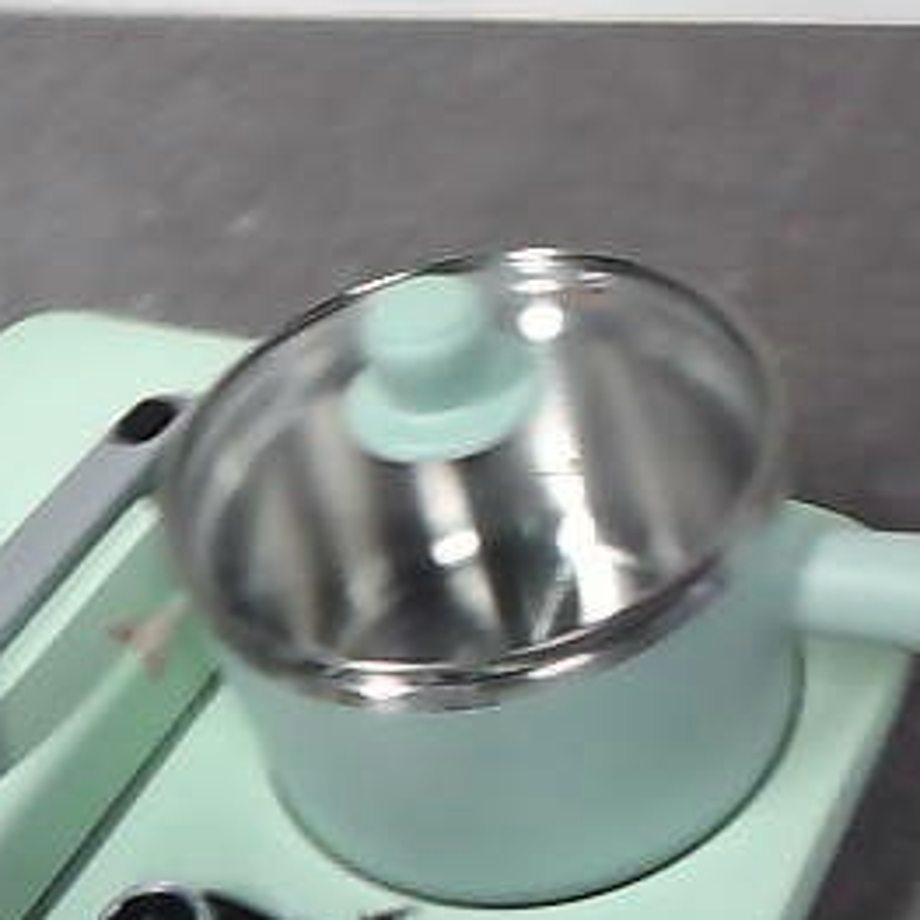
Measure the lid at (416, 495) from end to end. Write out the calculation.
Actual span ≈ 15.2 cm
Endpoints: (182, 574), (772, 377)
Apparent span = √((772 - 182)² + (574 - 377)²) = 622 px
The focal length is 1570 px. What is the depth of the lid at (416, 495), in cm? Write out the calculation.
Distance from the camera = focal length × actual span / apparent span = 1570 × 15.2 / 622 = 38.4 cm
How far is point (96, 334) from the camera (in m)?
0.586
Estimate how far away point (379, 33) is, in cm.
88.9
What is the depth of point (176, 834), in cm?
45.1
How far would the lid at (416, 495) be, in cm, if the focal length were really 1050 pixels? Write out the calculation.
Distance from the camera = focal length × actual span / apparent span = 1050 × 15.2 / 622 = 25.7 cm
